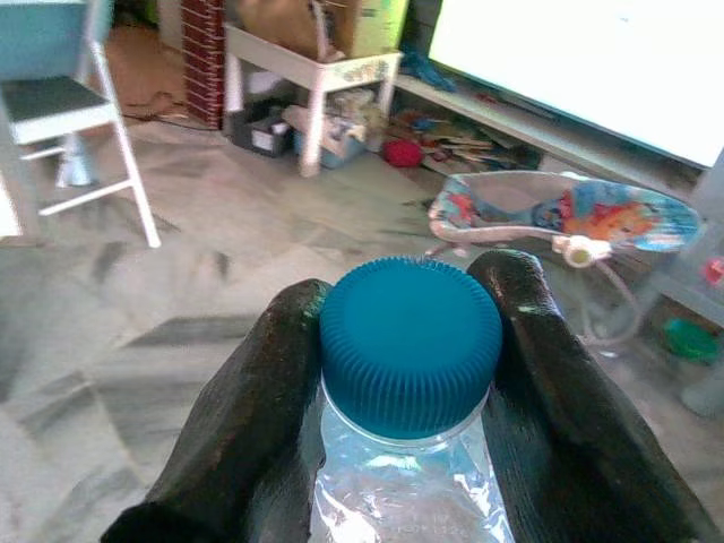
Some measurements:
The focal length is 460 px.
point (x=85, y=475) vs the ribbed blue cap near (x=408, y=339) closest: the ribbed blue cap near (x=408, y=339)
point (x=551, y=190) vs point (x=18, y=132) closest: point (x=18, y=132)
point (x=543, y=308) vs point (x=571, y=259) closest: point (x=543, y=308)
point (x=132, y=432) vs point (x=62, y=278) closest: point (x=132, y=432)
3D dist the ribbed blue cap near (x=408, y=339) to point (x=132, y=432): 0.92 m
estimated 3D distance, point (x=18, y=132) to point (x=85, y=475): 0.63 m
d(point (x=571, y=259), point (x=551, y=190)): 0.36 m
